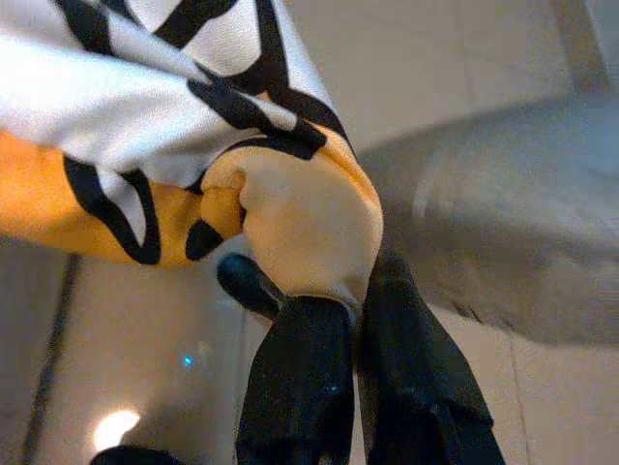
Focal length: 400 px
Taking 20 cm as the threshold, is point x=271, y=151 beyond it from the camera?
no

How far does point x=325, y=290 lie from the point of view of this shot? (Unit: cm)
Maybe 7.2 cm.

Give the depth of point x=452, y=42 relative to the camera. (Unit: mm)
Somewhere near 879 mm.

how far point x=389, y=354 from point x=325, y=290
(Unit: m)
I get 0.016 m.

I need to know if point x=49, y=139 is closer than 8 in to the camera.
yes

